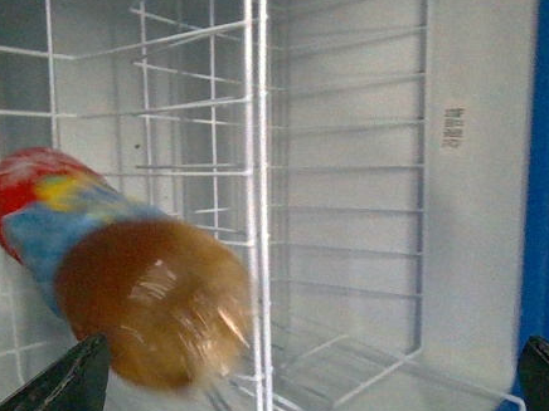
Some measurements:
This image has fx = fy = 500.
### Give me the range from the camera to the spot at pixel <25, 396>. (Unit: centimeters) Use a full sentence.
In this image, the depth of the spot at pixel <25, 396> is roughly 7.8cm.

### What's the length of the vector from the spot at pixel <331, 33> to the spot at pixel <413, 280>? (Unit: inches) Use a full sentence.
A string stretched from the spot at pixel <331, 33> to the spot at pixel <413, 280> would measure 9.7in.

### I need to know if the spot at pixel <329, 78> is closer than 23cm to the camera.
No.

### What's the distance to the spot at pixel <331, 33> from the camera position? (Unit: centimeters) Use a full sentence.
The distance between the lens and the spot at pixel <331, 33> is 49.3cm.

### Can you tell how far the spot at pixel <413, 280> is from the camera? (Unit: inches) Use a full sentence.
From the lens, the spot at pixel <413, 280> is about 17.3in away.

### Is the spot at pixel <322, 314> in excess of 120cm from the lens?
No.

